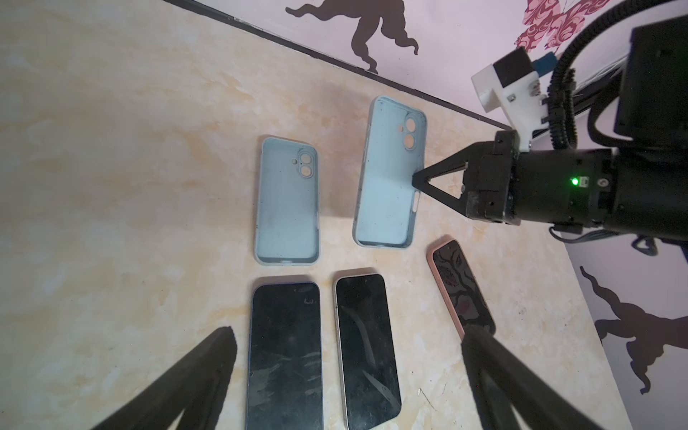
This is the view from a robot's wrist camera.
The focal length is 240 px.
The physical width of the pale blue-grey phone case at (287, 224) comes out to 2.8 in.
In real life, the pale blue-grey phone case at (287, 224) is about 5.9 in long.
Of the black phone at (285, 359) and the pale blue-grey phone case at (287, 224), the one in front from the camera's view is the black phone.
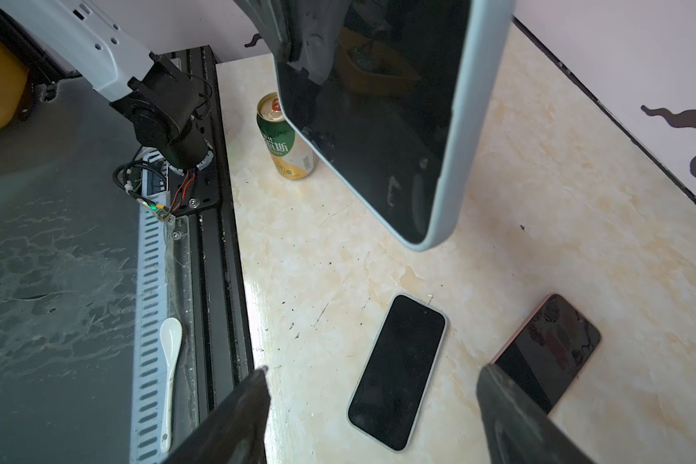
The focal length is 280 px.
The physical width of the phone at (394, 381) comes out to 2.9 in.
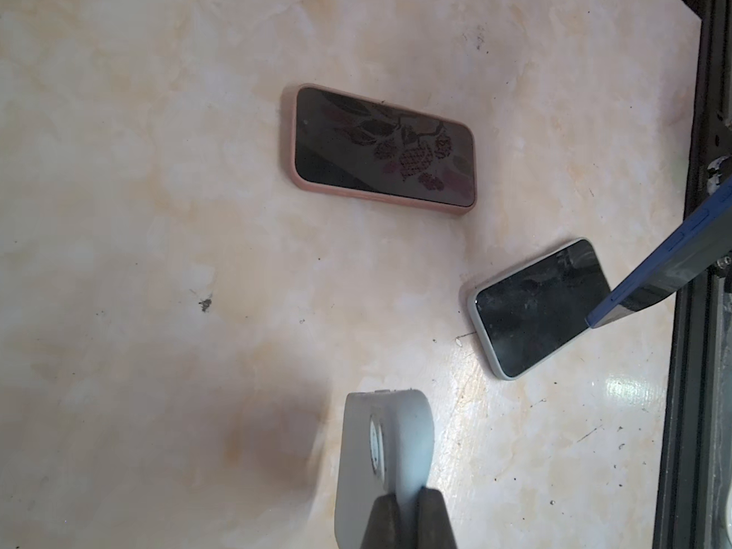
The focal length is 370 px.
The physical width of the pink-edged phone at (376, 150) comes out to 3.0 in.
